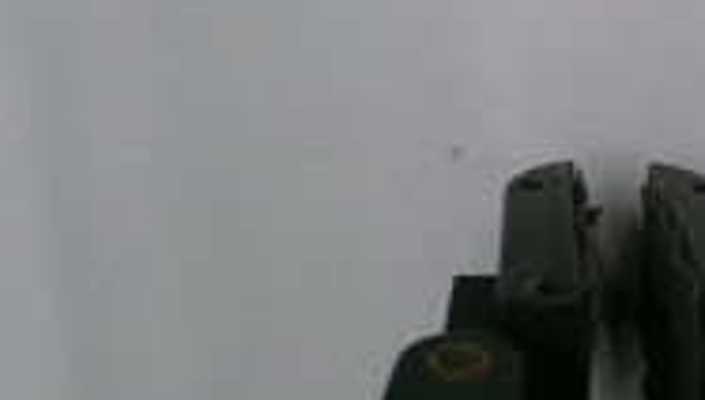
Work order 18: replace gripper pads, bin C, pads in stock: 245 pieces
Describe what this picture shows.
Two dark, worn gripper fingers reach in at the lower right over a plain pale grey surface that is empty apart from a tiny dark speck.
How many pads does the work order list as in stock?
The work order lists 245 pieces in stock.
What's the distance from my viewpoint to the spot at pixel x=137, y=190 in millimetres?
137 millimetres
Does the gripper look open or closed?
Open, with a gap between the fingers.
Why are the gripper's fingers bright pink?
They aren't pink; they're dark grey.
